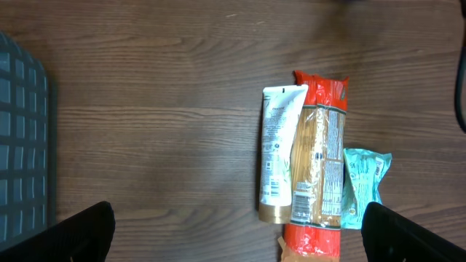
> pointing line of jaws within 50 mm of the tube at (284, 97)
no
> In gripper-forward terms, how far away is the tube at (284, 97) from the tips? A rough figure will do.
288 mm
